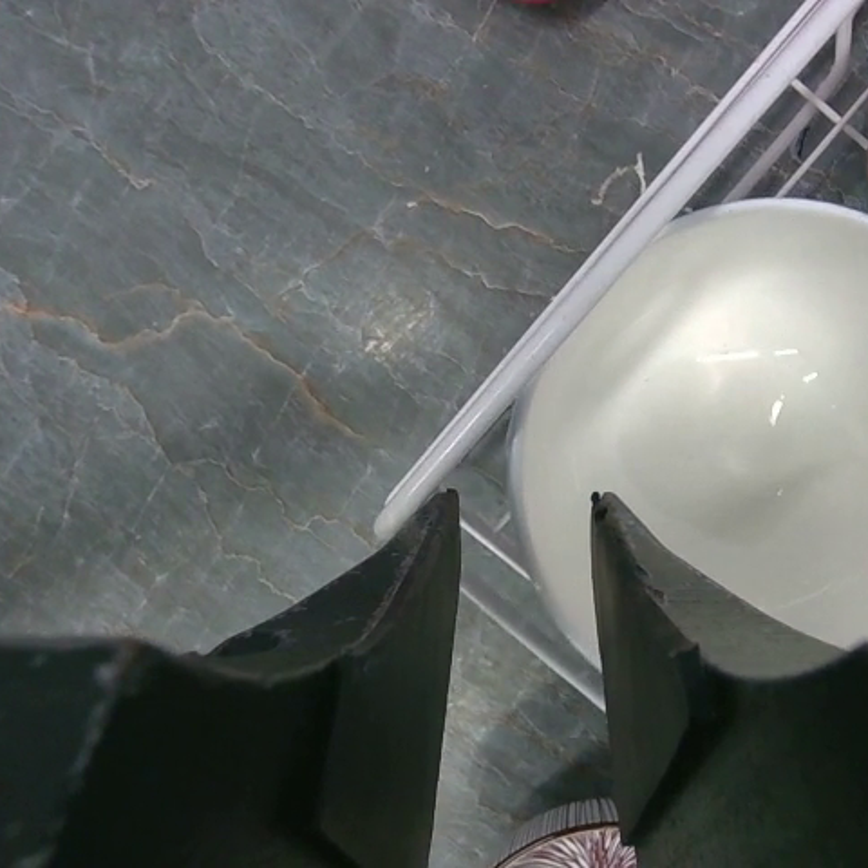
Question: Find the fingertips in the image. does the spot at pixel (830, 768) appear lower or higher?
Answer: lower

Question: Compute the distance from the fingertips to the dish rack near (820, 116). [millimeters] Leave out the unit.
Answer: 206

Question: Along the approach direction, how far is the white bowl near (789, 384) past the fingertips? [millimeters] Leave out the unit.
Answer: 49

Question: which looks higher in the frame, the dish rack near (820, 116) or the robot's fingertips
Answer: the dish rack near (820, 116)

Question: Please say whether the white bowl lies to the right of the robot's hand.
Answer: yes

